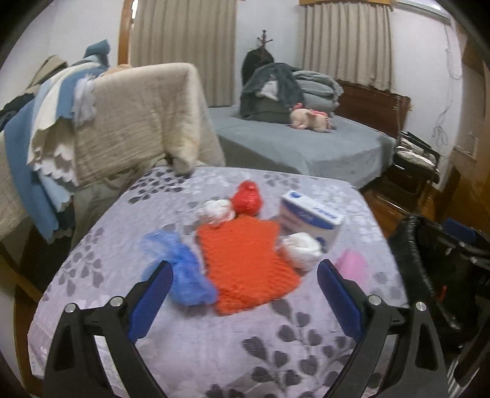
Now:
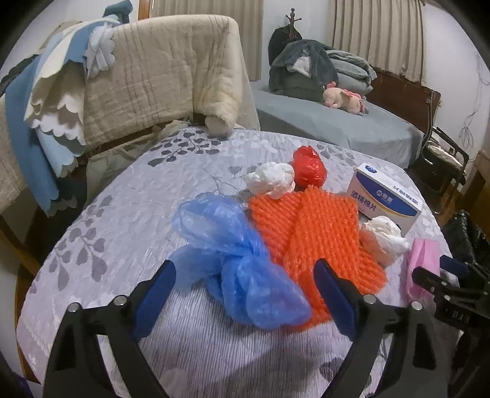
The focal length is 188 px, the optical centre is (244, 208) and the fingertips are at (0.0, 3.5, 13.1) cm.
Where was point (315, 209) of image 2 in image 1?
[241, 233]
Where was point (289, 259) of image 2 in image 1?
[215, 267]
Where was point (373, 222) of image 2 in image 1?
[289, 238]
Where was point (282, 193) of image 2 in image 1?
[219, 222]
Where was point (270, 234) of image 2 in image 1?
[208, 252]
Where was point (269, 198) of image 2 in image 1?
[210, 227]
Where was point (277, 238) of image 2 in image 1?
[212, 254]
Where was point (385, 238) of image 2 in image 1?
[294, 249]
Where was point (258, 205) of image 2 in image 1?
[203, 232]
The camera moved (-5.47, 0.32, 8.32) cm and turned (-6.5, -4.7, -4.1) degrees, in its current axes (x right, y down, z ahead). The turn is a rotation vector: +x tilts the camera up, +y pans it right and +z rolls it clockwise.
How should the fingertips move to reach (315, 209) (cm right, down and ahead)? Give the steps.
Same point in image 1: (241, 233)
Lens distortion: small
With the camera's turn undone = (241, 233) rotated by (6.5, 4.7, 4.1) degrees = (255, 212)
Shift in x = 255 - 315 = -60 px
Pixels from centre = 255 - 244 = 11 px
Depth = (focal length * move right - pixels from centre * move ahead) / shift = (188 * (-5.47) - 11 * 8.32) / (-60) = (-1028.36 - 91.52) / (-60) = -1119.88 / (-60) = 18.7 cm
Right of the camera: about 7.4 cm
Down from the camera: about 0.1 cm
From the fingertips = (right, down, depth) - fingertips = (7.4, 0.1, 18.7) - (0.0, 3.5, 13.1) = (7.4, -3.4, 5.6) cm
Between the fingers? no
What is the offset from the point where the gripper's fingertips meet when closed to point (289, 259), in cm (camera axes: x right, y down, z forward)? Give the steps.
Same point in image 1: (215, 267)
Lens distortion: small
With the camera's turn undone = (215, 267) rotated by (6.5, 4.7, 4.1) degrees = (228, 242)
Shift in x = 228 - 289 = -61 px
Pixels from centre = 228 - 244 = -16 px
Depth = (focal length * move right - pixels from centre * move ahead) / shift = (188 * (-5.47) - (-16) * 8.32) / (-61) = (-1028.36 - (-133.12)) / (-61) = -895.24 / (-61) = 14.7 cm
Right of the camera = (x - centre x) * depth / focal length = (289 - 244) * 14.7 / 188 = 3.5 cm
Down from the camera = (y - centre y) * depth / focal length = (259 - 208) * 14.7 / 188 = 4.0 cm
From the fingertips = (right, down, depth) - fingertips = (3.5, 4.0, 14.7) - (0.0, 3.5, 13.1) = (3.5, 0.5, 1.6) cm
Between the fingers? maybe
